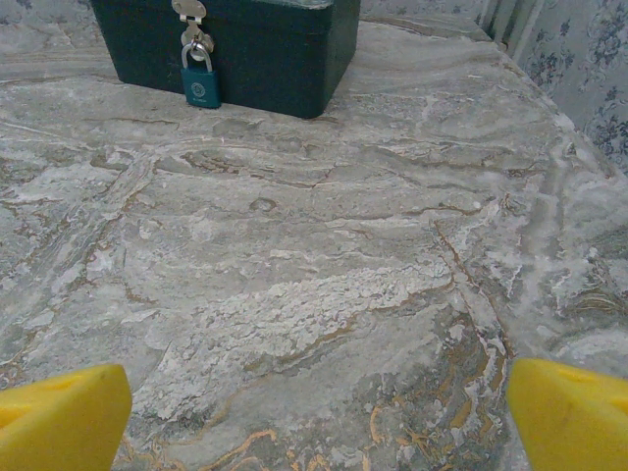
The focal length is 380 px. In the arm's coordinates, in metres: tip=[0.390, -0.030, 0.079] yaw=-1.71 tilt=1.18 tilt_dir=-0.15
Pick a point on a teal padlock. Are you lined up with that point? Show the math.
Teal padlock: at (200, 86)
Going straight down, the gripper lands at: (315, 447)
Gap right in the picture: about -0.078 m
Gap up in the picture: about 0.219 m
Picture right, in the arm's axes = (cos(yaw), sin(yaw)) = (cos(-1.71), sin(-1.71)) = (-0.139, -0.990)
Picture up, in the arm's axes = (-sin(yaw), cos(yaw)) = (0.990, -0.139)
Move = gap right * picture right + gap up * picture up = -0.078 * (-0.139, -0.990) + 0.219 * (0.990, -0.139) = (0.228, 0.047) m
New position = tip + move = (0.390, -0.030) + (0.228, 0.047) = (0.618, 0.017) m
Distance to move = sqrt(0.228^2 + 0.047^2) = 0.233 m
Lined up (within 0.02 m)? 0.233 >= 0.02, so no
